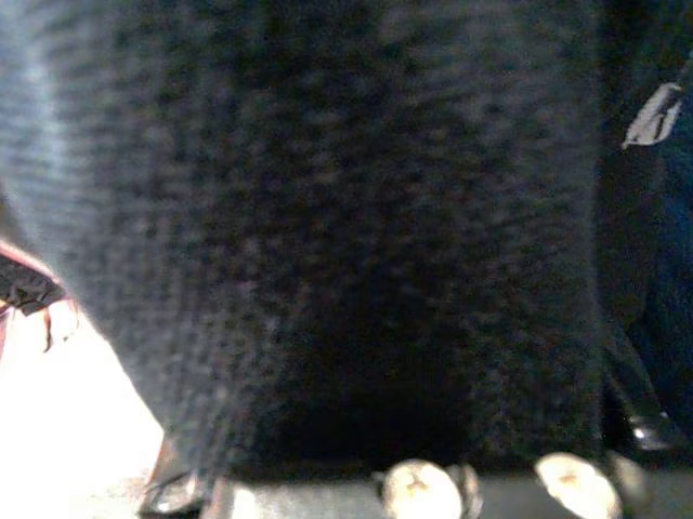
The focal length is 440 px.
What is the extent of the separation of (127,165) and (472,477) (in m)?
0.062

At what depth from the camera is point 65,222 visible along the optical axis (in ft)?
0.195

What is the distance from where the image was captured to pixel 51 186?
0.058 m

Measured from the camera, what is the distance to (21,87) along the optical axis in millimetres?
54

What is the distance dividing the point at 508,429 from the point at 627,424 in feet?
0.057

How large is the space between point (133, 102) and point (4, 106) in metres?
0.019

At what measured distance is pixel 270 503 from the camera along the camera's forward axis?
0.197ft

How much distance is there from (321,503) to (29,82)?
66 mm

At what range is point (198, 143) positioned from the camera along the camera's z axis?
0.055 metres

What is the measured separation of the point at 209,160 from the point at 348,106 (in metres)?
0.019

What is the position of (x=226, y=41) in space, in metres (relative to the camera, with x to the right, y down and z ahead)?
(-0.014, -0.025, 0.051)

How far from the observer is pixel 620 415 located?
0.208 feet

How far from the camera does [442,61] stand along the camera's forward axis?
5.3 centimetres

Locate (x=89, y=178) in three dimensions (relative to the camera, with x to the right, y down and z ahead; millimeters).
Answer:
(-33, -10, 56)

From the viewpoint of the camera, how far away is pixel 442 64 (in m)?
0.053

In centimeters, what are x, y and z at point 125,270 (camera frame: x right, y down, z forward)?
(-3.1, 0.2, 6.0)

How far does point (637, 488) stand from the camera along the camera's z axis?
61 mm
